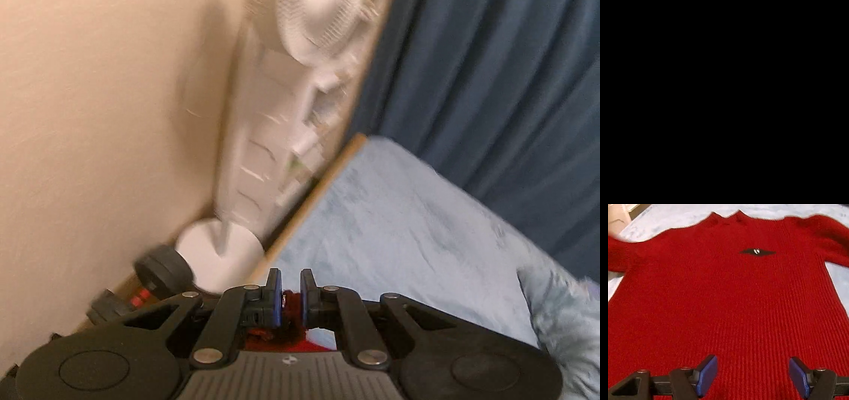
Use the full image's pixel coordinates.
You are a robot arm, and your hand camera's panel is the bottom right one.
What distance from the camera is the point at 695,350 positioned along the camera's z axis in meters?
0.269

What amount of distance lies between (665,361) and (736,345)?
0.105m

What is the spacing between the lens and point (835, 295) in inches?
11.82

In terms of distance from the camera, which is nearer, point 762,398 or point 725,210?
point 762,398

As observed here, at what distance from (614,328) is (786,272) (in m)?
0.334

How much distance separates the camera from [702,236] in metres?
0.475

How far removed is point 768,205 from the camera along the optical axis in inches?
25.37

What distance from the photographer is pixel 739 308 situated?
0.310 meters

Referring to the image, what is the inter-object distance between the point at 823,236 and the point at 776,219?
0.146m

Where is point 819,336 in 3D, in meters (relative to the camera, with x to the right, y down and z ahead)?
(0.128, 0.047, 0.252)

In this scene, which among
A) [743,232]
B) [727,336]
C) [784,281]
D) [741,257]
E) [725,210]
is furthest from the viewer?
[725,210]

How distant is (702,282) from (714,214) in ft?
0.947

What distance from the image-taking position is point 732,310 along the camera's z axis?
31.0 centimetres

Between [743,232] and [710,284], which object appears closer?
[710,284]

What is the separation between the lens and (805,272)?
1.134ft

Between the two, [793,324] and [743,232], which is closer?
[793,324]

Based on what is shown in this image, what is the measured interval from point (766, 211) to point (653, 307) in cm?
48.0

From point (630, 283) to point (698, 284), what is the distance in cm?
16.9

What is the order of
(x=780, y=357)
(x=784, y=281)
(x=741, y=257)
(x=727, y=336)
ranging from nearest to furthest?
(x=780, y=357) → (x=727, y=336) → (x=784, y=281) → (x=741, y=257)

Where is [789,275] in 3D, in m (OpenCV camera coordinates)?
(0.110, -0.050, 0.347)

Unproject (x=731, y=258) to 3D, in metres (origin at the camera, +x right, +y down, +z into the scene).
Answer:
(0.005, -0.089, 0.401)

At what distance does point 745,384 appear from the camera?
0.223 metres

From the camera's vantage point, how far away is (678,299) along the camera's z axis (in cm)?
34.4
